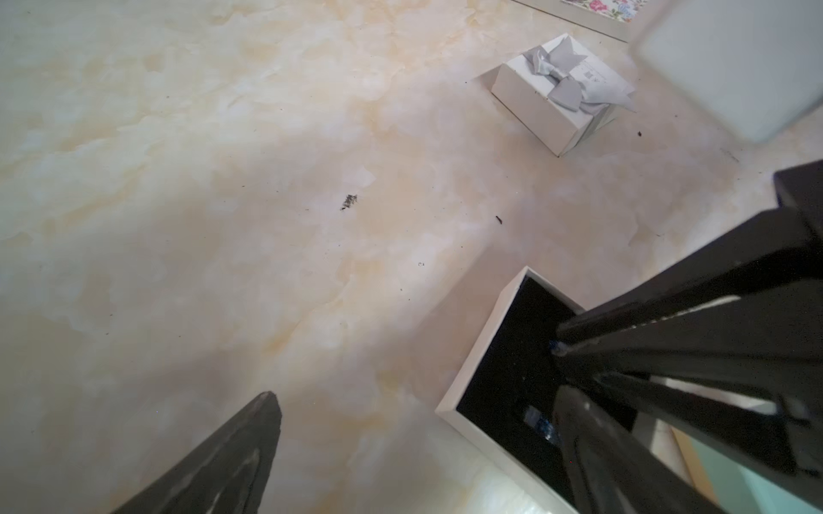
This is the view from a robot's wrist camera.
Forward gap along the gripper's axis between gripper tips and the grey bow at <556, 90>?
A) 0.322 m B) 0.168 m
B
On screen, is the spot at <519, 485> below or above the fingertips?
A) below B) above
A
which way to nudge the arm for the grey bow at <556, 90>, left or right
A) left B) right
B
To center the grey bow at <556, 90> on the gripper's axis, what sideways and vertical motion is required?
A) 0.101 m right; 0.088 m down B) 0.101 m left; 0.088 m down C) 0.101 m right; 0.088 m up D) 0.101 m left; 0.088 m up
C
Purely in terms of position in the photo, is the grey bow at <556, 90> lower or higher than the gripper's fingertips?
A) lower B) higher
B
